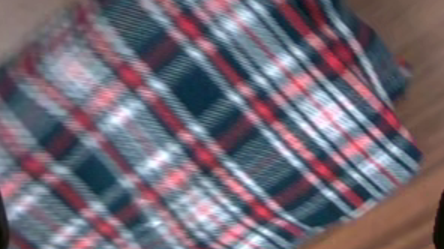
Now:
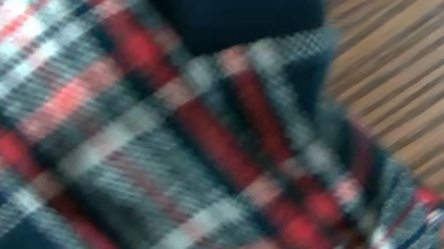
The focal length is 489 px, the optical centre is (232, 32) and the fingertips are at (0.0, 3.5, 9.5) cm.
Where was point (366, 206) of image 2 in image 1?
[364, 53]
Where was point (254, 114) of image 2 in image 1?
[310, 6]
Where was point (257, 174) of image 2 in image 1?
[313, 36]
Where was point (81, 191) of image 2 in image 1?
[226, 45]
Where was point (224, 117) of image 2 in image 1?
[295, 7]
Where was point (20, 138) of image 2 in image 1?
[195, 19]
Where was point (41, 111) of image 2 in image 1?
[207, 6]
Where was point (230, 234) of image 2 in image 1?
[298, 65]
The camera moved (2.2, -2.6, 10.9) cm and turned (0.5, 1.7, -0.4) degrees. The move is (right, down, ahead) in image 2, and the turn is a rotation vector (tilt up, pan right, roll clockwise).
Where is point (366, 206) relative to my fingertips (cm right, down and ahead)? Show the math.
In image 1: (364, 53)
Lens distortion: small
With the camera's turn undone = (364, 53) rotated by (-0.5, -1.7, 0.4) degrees = (348, 58)
Disparity in y = 58 − 206 = -148 px
Pixels from centre = 58 − 32 = 26 px
Depth = (focal length × move down − pixels from centre × move ahead) ÷ disparity = (489 × (-2.6) − 26 × 10.9) ÷ (-148) = (-1271.4 − 283.4) ÷ (-148) = -1554.8 ÷ (-148) = 10.5 cm
Right of the camera = (x − centre x) × depth ÷ focal length = (366 − 232) × 10.5 ÷ 489 = 2.9 cm
Down from the camera = (y − centre y) × depth ÷ focal length = (206 − 32) × 10.5 ÷ 489 = 3.7 cm
Offset = (right, down, depth) − fingertips = (2.9, 3.7, 10.5) − (0.0, 3.5, 9.5) = (2.9, 0.2, 1.0) cm
Between the fingers? maybe
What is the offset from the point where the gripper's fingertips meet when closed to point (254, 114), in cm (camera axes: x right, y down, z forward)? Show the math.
In image 1: (310, 6)
Lens distortion: small
With the camera's turn undone = (310, 6) rotated by (-0.5, -1.7, 0.4) degrees = (295, 11)
Disparity in y = 11 − 114 = -103 px
Pixels from centre = 11 − 32 = -21 px
Depth = (focal length × move down − pixels from centre × move ahead) ÷ disparity = (489 × (-2.6) − (-21) × 10.9) ÷ (-103) = (-1271.4 − (-228.9)) ÷ (-103) = -1042.5 ÷ (-103) = 10.1 cm
Right of the camera = (x − centre x) × depth ÷ focal length = (254 − 232) × 10.1 ÷ 489 = 0.5 cm
Down from the camera = (y − centre y) × depth ÷ focal length = (114 − 32) × 10.1 ÷ 489 = 1.7 cm
Offset = (right, down, depth) − fingertips = (0.5, 1.7, 10.1) − (0.0, 3.5, 9.5) = (0.5, -1.8, 0.6) cm
Between the fingers? maybe
